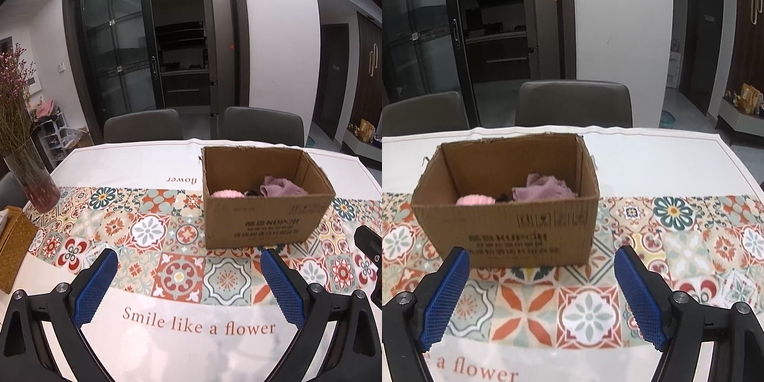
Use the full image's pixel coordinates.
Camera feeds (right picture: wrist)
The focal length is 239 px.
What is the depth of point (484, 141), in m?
0.373
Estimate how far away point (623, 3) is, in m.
1.006
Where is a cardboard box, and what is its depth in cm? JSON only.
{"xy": [515, 233], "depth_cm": 29.5}
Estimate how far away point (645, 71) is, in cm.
127.6
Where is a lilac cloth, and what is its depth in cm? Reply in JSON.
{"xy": [543, 187], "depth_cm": 35.2}
